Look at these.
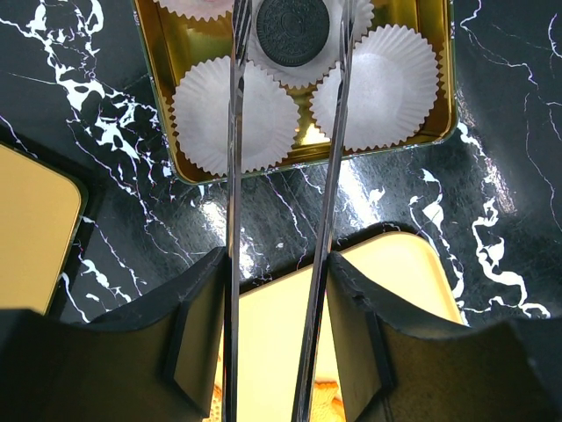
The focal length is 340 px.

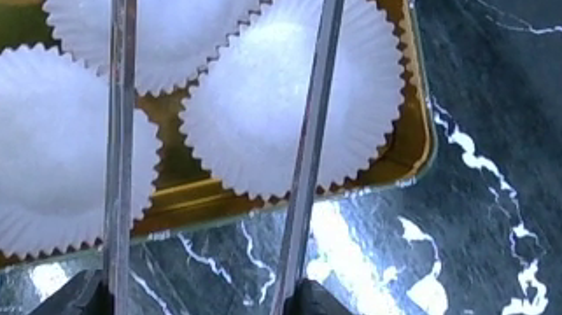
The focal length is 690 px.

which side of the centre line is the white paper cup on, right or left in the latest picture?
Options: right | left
left
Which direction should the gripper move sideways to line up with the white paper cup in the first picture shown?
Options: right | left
right
